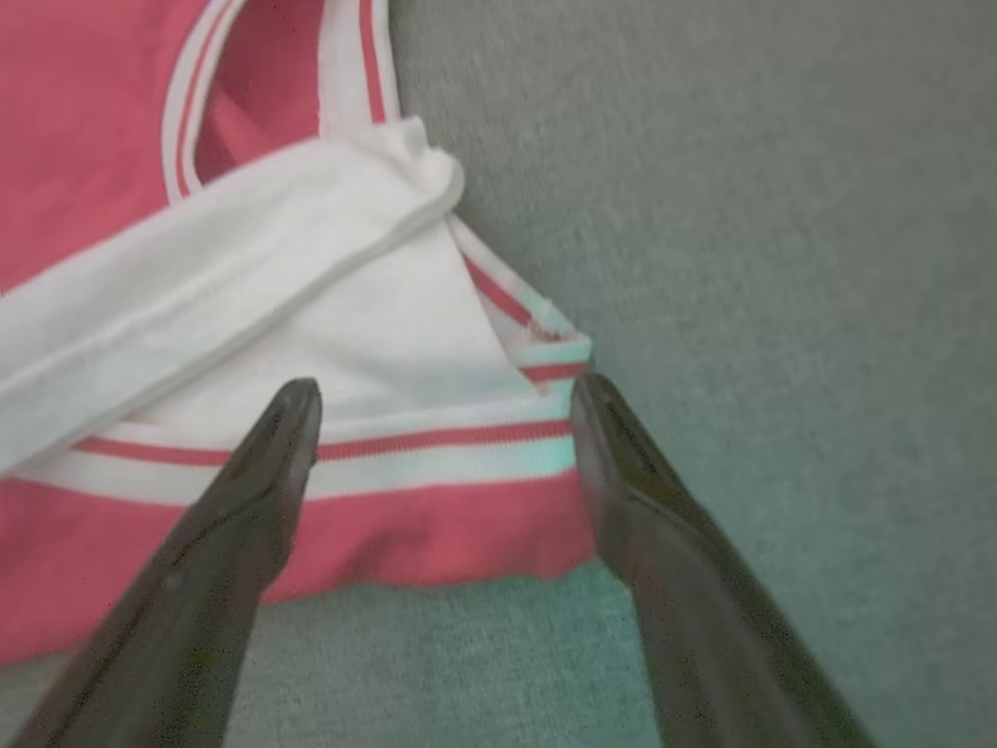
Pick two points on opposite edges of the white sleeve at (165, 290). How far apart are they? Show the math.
Physical size: about 3.7 cm
Endpoints: (132, 227), (208, 371)
Size in the image = sqrt((208 - 132)^2 + (371 - 227)^2) = 163 px
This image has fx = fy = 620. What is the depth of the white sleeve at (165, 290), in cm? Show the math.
Depth = focal length * physical size / size in the image = 620 * 3.7 / 163 = 14.1 cm
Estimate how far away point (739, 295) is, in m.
0.141
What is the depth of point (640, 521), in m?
0.078
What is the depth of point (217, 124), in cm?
16.2
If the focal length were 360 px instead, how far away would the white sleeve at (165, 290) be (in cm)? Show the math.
Depth = focal length * physical size / size in the image = 360 * 3.7 / 163 = 8.2 cm
